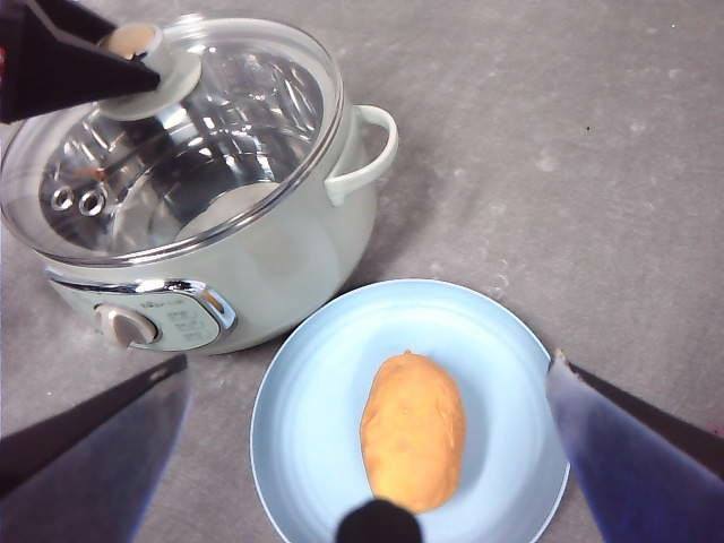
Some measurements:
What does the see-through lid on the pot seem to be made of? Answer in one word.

Glass

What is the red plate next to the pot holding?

The plate is light blue, not red, and it holds an orange-brown, potato-like object.

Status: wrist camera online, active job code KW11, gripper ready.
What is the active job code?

The active job code is KW11.

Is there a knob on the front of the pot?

Yes, there is a round knob on the pot's front panel.

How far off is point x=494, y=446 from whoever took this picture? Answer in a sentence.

Relative to the camera, point x=494, y=446 sits at a depth of 322 millimetres.

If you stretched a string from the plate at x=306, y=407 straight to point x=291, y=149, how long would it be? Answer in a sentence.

The Euclidean distance from the plate at x=306, y=407 to point x=291, y=149 measures 214 millimetres.

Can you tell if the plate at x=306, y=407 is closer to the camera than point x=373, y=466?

No

